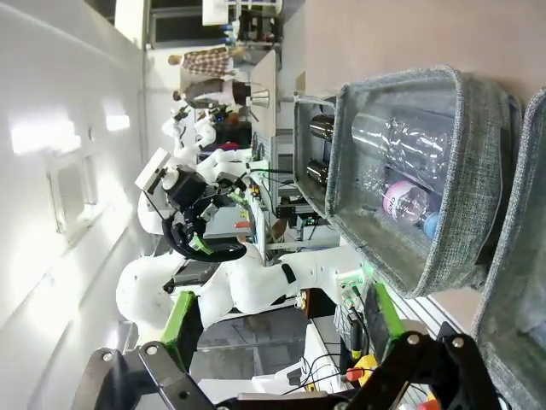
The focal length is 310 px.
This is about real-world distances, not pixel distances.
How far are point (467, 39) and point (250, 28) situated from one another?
4.625m

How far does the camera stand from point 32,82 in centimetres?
180.4

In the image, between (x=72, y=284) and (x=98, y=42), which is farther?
(x=98, y=42)

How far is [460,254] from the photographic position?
238 millimetres

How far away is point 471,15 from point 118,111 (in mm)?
4297

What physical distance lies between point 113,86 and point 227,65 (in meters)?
1.729

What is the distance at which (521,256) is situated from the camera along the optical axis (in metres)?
0.199

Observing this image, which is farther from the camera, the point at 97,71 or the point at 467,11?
the point at 97,71

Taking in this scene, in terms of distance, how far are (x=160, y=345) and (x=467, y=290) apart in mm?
352

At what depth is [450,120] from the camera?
1.030ft

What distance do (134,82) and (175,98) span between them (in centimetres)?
74.3

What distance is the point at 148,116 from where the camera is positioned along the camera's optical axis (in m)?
4.954

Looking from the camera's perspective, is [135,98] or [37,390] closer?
[37,390]

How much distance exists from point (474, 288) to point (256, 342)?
333.9 cm

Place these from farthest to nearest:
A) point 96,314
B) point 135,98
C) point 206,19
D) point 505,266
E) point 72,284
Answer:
point 135,98 > point 206,19 > point 96,314 > point 72,284 > point 505,266

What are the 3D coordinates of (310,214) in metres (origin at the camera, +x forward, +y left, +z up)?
(2.321, -0.281, -0.027)

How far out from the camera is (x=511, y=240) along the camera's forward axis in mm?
179

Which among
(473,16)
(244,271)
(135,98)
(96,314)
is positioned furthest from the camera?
(135,98)

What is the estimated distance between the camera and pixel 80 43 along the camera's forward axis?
2.529 meters

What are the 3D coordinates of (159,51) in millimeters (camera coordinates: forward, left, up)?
(4615, 1981, 2757)

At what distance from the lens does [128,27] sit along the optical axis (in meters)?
4.142

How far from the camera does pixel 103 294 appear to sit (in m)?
2.887

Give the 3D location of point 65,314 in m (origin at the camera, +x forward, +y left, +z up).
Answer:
(2.090, 1.756, -0.872)
